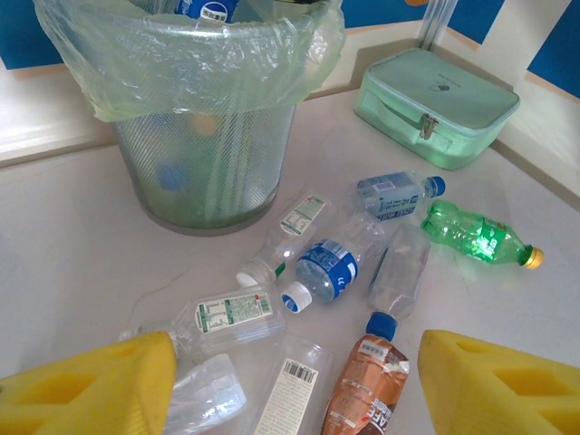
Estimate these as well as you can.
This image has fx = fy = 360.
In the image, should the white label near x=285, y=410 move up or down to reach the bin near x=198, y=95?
up
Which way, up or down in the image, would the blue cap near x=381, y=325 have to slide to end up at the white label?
down
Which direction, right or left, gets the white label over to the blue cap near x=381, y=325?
right
